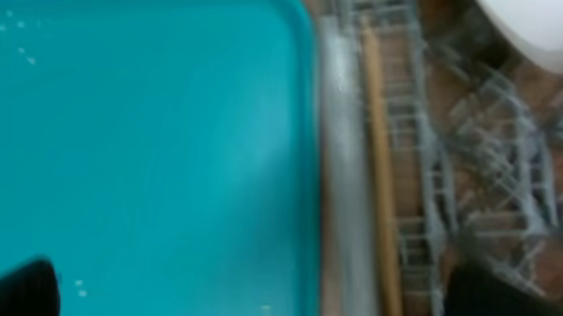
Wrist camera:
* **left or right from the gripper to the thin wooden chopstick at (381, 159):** right
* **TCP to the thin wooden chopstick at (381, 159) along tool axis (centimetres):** 14
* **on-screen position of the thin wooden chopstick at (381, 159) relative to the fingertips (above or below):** above
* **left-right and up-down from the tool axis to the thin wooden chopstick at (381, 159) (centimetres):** 7 right, then 4 down
